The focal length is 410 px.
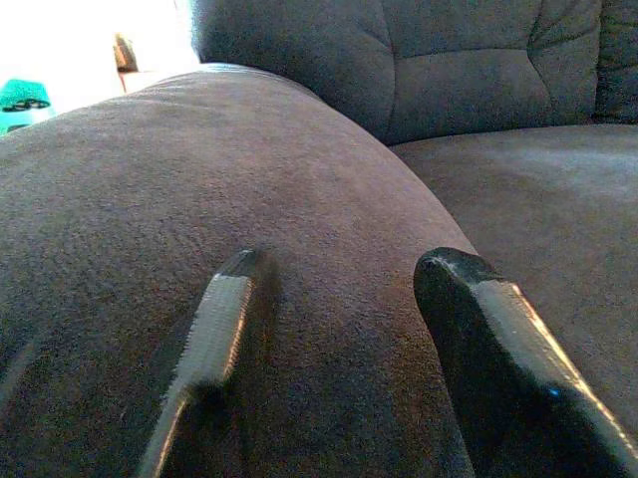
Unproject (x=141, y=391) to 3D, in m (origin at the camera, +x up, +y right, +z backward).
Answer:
(-0.024, -0.027, -0.061)

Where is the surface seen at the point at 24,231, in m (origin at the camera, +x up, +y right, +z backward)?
(0.001, -0.083, -0.111)

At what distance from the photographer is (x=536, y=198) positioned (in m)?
0.358

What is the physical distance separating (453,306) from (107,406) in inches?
3.13

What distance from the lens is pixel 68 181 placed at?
0.134m

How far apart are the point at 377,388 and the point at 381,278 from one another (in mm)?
37

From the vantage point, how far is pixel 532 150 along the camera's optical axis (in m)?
0.468

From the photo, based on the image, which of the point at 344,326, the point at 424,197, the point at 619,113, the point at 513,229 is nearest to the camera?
the point at 344,326

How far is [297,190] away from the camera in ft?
0.496

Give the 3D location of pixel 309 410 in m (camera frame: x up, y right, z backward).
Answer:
(-0.043, -0.003, -0.098)

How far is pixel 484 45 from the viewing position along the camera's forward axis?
1.997 ft

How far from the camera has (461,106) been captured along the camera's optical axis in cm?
61.0

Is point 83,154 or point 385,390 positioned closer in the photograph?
point 385,390

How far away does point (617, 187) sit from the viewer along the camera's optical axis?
1.180ft

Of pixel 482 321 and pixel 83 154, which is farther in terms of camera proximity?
pixel 83 154

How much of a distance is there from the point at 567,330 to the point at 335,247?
0.616 ft

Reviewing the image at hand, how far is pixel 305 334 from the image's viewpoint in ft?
0.345

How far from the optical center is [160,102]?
9.08 inches

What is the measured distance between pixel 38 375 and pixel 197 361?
5.5cm

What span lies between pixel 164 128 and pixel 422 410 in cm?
15.9

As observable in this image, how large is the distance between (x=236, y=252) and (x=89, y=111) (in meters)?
0.160

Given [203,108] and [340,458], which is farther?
[203,108]

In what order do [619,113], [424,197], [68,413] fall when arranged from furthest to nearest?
[619,113], [424,197], [68,413]
